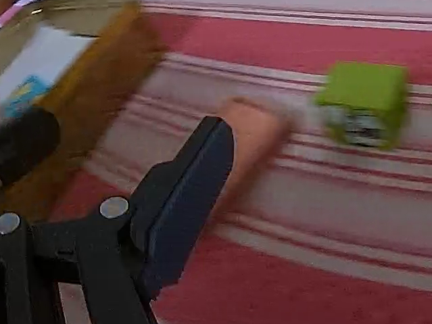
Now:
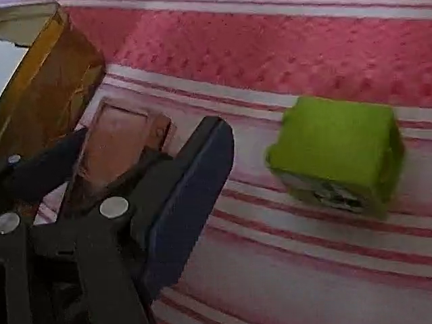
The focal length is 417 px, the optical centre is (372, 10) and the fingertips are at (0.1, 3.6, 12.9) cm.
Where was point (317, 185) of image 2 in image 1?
[347, 120]
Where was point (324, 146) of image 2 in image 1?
[357, 88]
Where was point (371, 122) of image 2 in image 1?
[395, 74]
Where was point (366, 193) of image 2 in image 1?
[388, 120]
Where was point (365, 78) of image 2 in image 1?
[388, 65]
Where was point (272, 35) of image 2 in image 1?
[311, 37]
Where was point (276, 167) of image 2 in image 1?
[319, 102]
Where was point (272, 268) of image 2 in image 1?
[307, 186]
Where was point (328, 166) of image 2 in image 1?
[358, 100]
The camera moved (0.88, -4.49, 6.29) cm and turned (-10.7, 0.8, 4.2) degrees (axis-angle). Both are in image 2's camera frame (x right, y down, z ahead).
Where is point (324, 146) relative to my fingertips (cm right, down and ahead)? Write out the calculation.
In image 1: (357, 88)
Lens distortion: small
Corrected for the turn = (357, 88) rotated by (10.7, -0.8, -4.2) degrees = (354, 10)
Disparity in y = 10 - 146 = -136 px
Pixels from centre = 10 - 10 = 0 px
Depth = (focal length · move down - pixels from centre · move ahead) / disparity = (417 · (-4.49) - 0 · 6.29) / (-136) = (-1872.33 - 0) / (-136) = -1872.33 / (-136) = 13.8 cm
Right of the camera ≈ -1.7 cm
Down from the camera ≈ 4.7 cm
Offset = (right, down, depth) - fingertips = (-1.7, 4.7, 13.8) - (0.1, 3.6, 12.9) = (-1.8, 1.1, 0.9) cm
Would closing now pinch that exact spot? maybe
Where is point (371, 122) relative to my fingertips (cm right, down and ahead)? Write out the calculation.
In image 1: (395, 74)
Lens distortion: small
Corrected for the turn = (395, 74) rotated by (10.7, -0.8, -4.2) degrees = (391, -6)
Disparity in y = -6 - 122 = -128 px
Pixels from centre = -6 - 10 = -16 px
Depth = (focal length · move down - pixels from centre · move ahead) / disparity = (417 · (-4.49) - (-16) · 6.29) / (-128) = (-1872.33 - (-100.64)) / (-128) = -1771.69 / (-128) = 13.8 cm
Right of the camera = (x - centre x) · depth / focal length = (371 - 372) · 13.8 / 417 = 0.0 cm
Down from the camera = (y - centre y) · depth / focal length = (122 - 10) · 13.8 / 417 = 3.7 cm
Offset = (right, down, depth) - fingertips = (0.0, 3.7, 13.8) - (0.1, 3.6, 12.9) = (-0.1, 0.1, 0.9) cm
Would closing now pinch that exact spot? maybe
